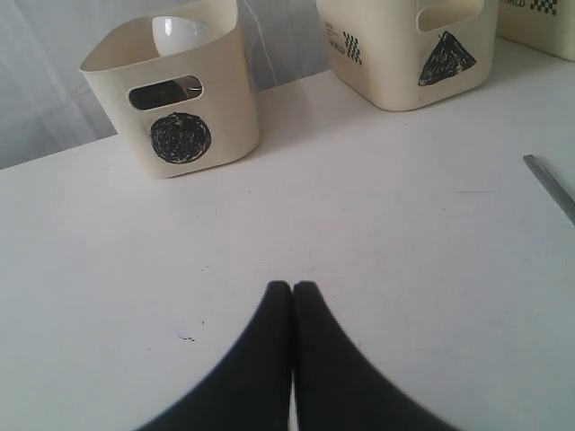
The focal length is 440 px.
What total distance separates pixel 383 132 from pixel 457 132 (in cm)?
8.0

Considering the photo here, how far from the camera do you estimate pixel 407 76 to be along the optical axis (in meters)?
0.50

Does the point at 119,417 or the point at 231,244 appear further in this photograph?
the point at 231,244

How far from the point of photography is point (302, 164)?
49.1 centimetres

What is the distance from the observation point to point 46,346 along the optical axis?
0.34 meters

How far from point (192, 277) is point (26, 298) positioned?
159 mm

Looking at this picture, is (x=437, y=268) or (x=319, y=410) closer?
(x=319, y=410)

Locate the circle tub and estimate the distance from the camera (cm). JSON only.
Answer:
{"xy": [171, 99], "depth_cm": 47.7}

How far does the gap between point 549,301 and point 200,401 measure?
275 mm

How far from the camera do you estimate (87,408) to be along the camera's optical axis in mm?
286

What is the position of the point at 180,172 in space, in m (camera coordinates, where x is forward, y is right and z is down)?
(0.524, -0.125, -0.027)

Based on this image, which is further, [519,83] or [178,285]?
[519,83]

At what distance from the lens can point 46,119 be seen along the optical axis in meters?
0.72

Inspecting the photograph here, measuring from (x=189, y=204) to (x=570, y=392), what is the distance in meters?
0.36

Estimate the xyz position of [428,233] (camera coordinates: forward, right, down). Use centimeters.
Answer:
(35.2, 11.3, 3.0)

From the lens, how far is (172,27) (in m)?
0.52

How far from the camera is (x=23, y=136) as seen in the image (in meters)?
0.73

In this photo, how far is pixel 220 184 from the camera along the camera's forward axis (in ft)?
1.62
